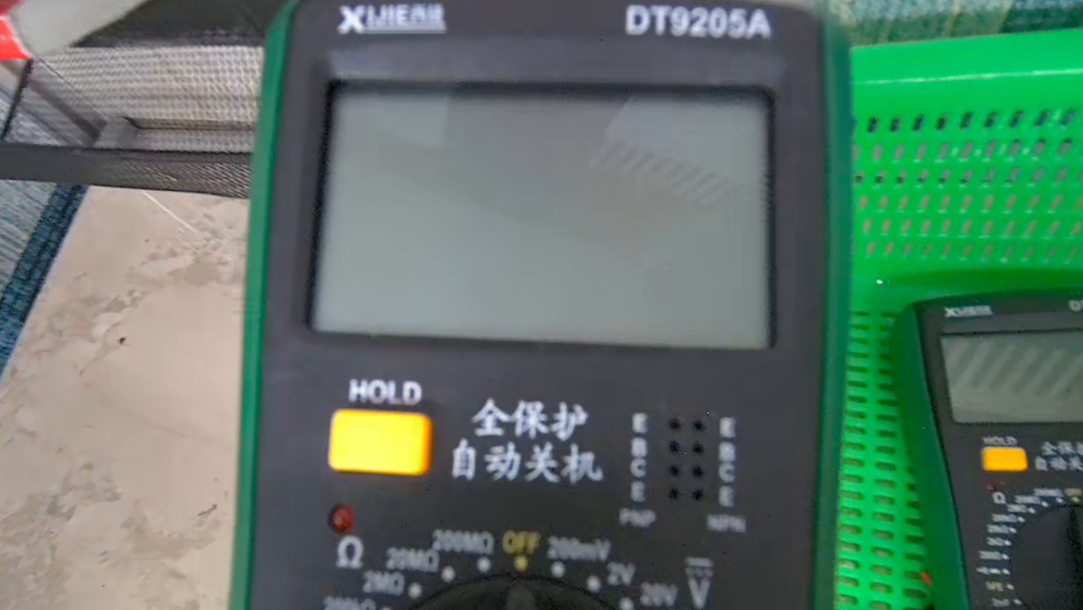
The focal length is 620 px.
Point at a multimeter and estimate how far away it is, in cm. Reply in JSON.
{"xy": [564, 265], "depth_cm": 8.1}
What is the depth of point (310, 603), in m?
0.08
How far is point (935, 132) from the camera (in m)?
0.22
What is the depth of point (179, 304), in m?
0.43
